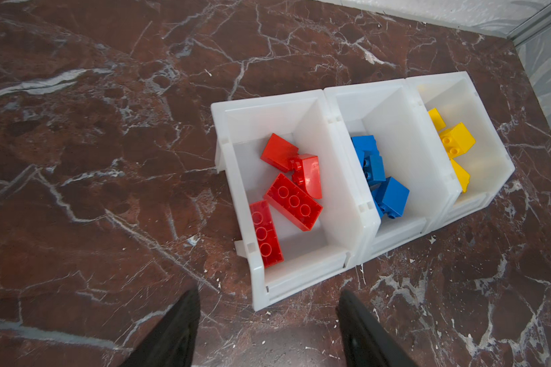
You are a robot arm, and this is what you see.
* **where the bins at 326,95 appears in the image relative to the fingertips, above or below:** Above.
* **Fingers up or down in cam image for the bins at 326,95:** Up.
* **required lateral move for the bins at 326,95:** Right.
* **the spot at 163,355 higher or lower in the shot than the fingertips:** Lower.
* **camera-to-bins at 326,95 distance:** 0.242 m.
